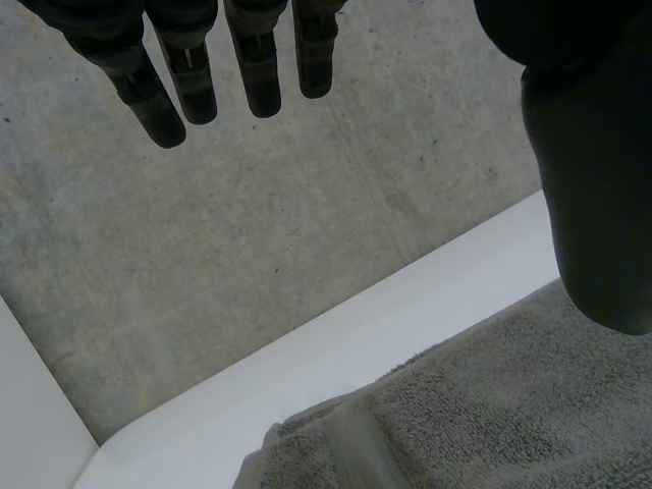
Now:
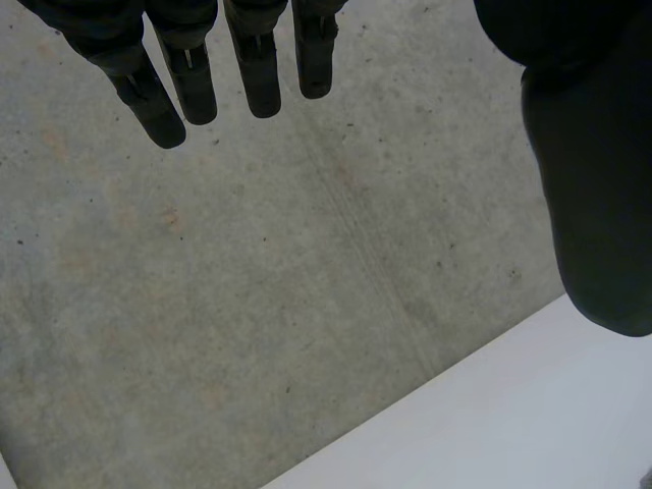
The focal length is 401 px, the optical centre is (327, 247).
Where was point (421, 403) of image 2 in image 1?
[397, 282]
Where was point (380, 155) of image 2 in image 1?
[370, 46]
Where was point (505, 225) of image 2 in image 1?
[487, 124]
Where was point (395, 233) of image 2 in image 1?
[381, 127]
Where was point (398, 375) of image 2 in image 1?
[378, 260]
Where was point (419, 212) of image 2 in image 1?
[405, 107]
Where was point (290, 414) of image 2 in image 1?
[279, 291]
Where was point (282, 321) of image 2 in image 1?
[271, 207]
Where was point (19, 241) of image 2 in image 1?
[6, 119]
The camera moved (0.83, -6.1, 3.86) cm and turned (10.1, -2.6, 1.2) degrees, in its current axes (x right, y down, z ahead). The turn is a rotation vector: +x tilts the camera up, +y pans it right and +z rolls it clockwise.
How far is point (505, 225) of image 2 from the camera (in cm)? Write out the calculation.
Same point in image 1: (487, 124)
Lens distortion: small
Without the rotation = (487, 124) rotated by (-10.1, 2.6, -1.2) degrees = (500, 193)
Parallax in y = 193 − 225 = -32 px
Pixels from centre = 193 − 247 = -54 px
Depth = (focal length × move down − pixels from centre × move ahead) / parallax = (401 × (-6.1) − (-54) × 3.86) / (-32) = (-2446.1 − (-208.44)) / (-32) = -2237.66 / (-32) = 69.9 cm
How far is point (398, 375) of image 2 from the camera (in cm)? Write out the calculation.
Same point in image 1: (378, 260)
Lens distortion: small
Without the rotation = (378, 260) rotated by (-10.1, 2.6, -1.2) degrees = (399, 331)
Parallax in y = 331 − 375 = -44 px
Pixels from centre = 331 − 247 = 84 px
Depth = (focal length × move down − pixels from centre × move ahead) / parallax = (401 × (-6.1) − 84 × 3.86) / (-44) = (-2446.1 − 324.24) / (-44) = -2770.34 / (-44) = 63.0 cm
